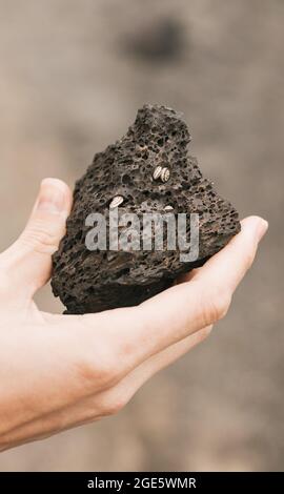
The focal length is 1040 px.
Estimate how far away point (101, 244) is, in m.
0.532
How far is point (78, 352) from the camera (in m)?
0.483
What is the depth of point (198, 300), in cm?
50.6
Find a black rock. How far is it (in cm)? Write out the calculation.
Pixel: (140, 198)
Edges: (81, 311), (186, 126)
Size in pixels = sqrt((186 - 81)^2 + (311 - 126)^2) = 213 px
Real size ≈ 11.2 cm
Distance from the camera = focal length * real size / size in pixels = 1040 * 11.2 / 213 = 54.7 cm
